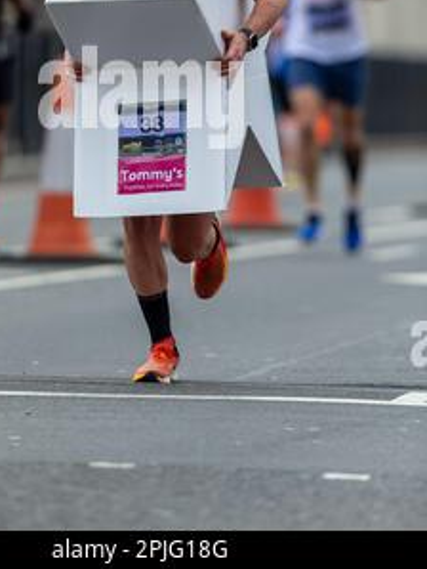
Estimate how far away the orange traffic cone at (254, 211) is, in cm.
1820.3
